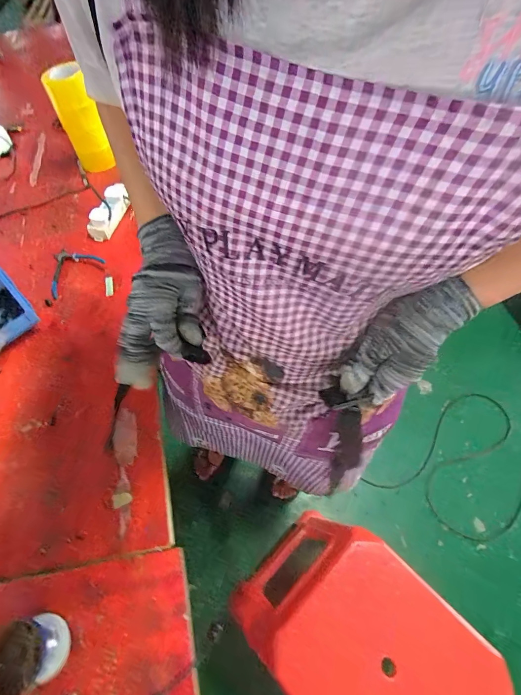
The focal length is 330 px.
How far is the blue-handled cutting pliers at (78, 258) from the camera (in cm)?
74.7
